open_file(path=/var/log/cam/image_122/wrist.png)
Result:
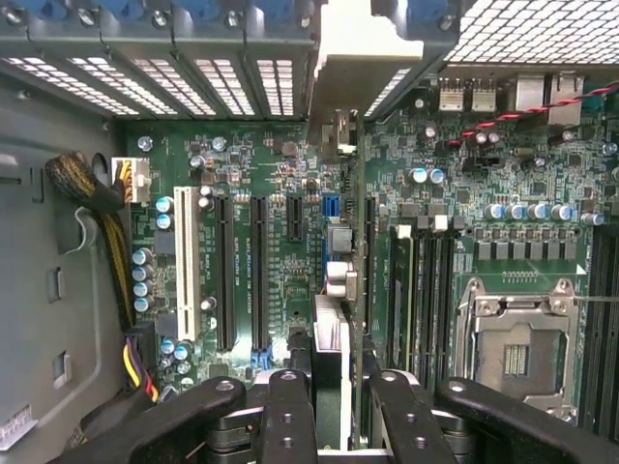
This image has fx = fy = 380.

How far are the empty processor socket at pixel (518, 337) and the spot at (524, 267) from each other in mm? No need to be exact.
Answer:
43 mm.
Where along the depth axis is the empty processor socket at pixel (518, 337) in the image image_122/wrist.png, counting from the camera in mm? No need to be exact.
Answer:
228 mm.
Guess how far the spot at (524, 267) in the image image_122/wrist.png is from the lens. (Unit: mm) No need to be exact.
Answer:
226 mm.
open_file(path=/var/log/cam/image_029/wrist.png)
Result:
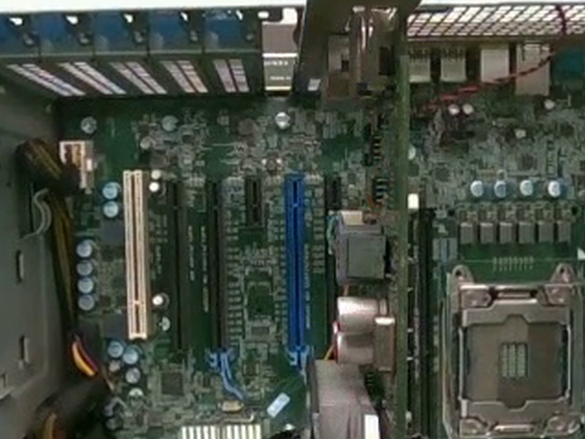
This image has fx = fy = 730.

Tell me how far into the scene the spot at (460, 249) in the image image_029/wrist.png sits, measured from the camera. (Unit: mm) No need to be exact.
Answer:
382 mm.
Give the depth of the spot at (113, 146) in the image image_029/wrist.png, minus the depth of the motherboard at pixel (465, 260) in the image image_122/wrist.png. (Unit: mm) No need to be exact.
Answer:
152 mm.
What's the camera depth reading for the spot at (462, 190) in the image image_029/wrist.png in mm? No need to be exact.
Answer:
382 mm.
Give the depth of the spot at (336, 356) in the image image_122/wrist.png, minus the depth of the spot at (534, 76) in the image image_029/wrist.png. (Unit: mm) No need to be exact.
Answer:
-230 mm.
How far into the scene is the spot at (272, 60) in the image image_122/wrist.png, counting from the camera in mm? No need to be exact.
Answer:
123 mm.
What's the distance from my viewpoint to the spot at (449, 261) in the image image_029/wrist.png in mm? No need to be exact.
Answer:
382 mm.
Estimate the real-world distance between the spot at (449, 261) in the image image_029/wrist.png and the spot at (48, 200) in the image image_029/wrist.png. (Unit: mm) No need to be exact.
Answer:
203 mm.
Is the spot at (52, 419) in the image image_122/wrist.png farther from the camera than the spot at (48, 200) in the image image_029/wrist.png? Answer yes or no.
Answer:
No.
